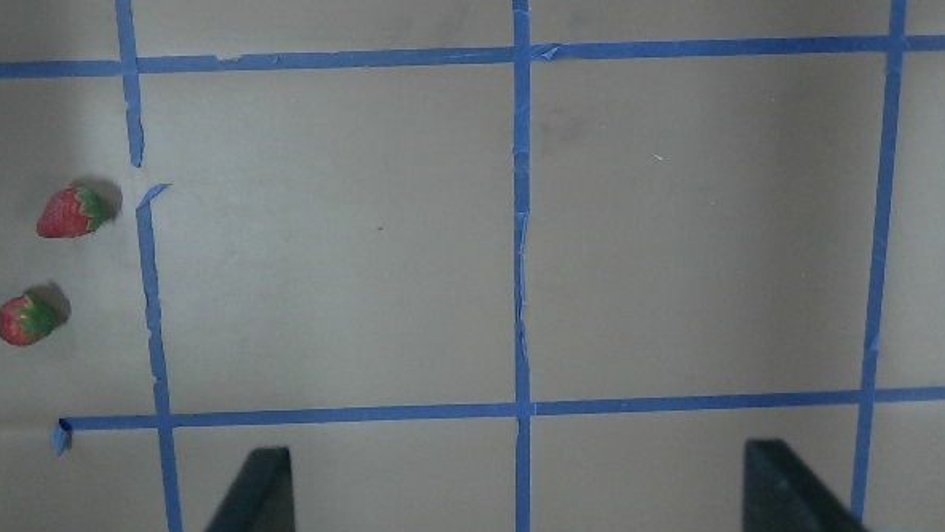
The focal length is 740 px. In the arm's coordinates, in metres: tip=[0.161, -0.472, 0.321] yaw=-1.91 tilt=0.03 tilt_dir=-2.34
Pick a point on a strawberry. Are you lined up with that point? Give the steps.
Strawberry: pixel (74, 214)
Going straight down, the gripper lands at: (469, 225)
Gap right in the image ≈ -0.240 m
Gap up in the image ≈ 0.017 m
Image right, in the arm's axes = (cos(yaw), sin(yaw)) = (cos(-1.91), sin(-1.91)) = (-0.333, -0.943)
Image up, in the arm's axes = (-sin(yaw), cos(yaw)) = (0.943, -0.333)
Move = gap right * image right + gap up * image up = -0.240 * (-0.333, -0.943) + 0.017 * (0.943, -0.333) = (0.096, 0.221) m
New position = tip + move = (0.161, -0.472) + (0.096, 0.221) = (0.257, -0.251) m
Length of the move = sqrt(0.096^2 + 0.221^2) = 0.241 m
Lined up (within 0.02 m)? 0.241 >= 0.02, so no
